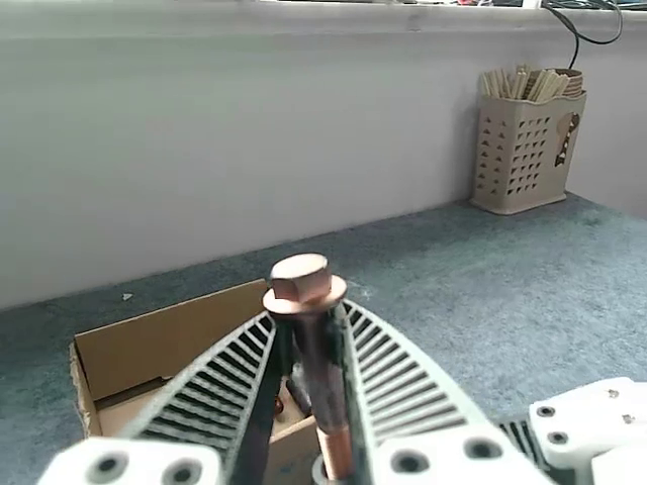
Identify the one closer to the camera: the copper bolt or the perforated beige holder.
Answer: The closer one is the copper bolt.
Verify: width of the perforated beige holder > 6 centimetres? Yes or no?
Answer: Yes
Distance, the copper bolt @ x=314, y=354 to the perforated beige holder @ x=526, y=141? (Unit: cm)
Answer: Best guess: 54.2 centimetres.
